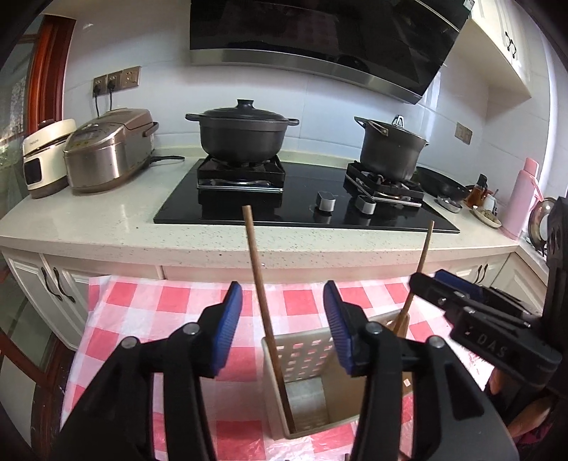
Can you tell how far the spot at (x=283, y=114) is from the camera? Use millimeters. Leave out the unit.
766

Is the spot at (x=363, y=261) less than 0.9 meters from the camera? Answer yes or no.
Yes

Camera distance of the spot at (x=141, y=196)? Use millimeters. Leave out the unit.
447

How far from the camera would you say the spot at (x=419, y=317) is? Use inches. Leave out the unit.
14.2

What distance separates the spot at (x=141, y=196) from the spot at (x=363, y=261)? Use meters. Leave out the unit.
0.515

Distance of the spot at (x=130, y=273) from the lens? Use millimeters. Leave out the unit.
347

